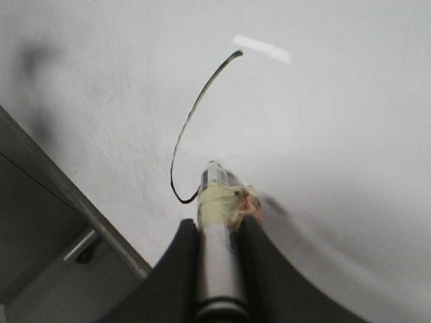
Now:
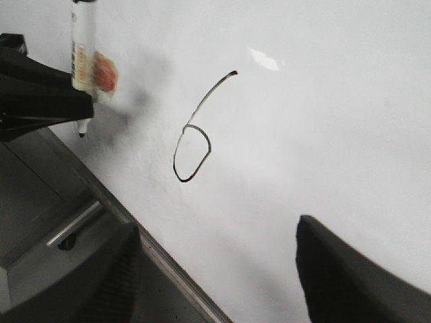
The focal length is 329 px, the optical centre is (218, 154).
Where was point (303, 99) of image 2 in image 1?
[342, 82]
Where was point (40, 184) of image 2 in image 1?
[52, 198]
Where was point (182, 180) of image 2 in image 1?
[182, 200]
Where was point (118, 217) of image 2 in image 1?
[114, 245]
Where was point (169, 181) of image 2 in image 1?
[167, 202]
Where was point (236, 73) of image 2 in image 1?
[241, 53]
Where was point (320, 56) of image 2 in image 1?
[365, 14]
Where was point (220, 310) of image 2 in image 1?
out of view
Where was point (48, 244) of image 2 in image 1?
[64, 259]
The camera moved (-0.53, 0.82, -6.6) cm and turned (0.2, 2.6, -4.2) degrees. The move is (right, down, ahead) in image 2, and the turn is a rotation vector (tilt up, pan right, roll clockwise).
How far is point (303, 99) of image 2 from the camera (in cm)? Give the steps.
In image 1: (342, 82)
Lens distortion: small
Corrected for the turn = (342, 82) rotated by (-0.2, -2.6, 4.2) degrees = (330, 93)
Parallax in x = 330 − 303 = 27 px
Pixels from centre = 330 − 218 = 112 px
Depth = (focal length × move right − pixels from centre × move ahead) ÷ parallax = (329 × (-0.53) − 112 × (-6.6)) ÷ 27 = (-174.37 − (-739.2)) ÷ 27 = 564.83 ÷ 27 = 20.9 cm
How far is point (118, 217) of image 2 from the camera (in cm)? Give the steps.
In image 1: (114, 245)
Lens distortion: small
Corrected for the turn = (114, 245) rotated by (-0.2, -2.6, 4.2) degrees = (91, 239)
Parallax in x = 91 − 118 = -27 px
Pixels from centre = 91 − 218 = -127 px
Depth = (focal length × move right − pixels from centre × move ahead) ÷ parallax = (329 × (-0.53) − (-127) × (-6.6)) ÷ (-27) = (-174.37 − 838.2) ÷ (-27) = -1012.57 ÷ (-27) = 37.5 cm
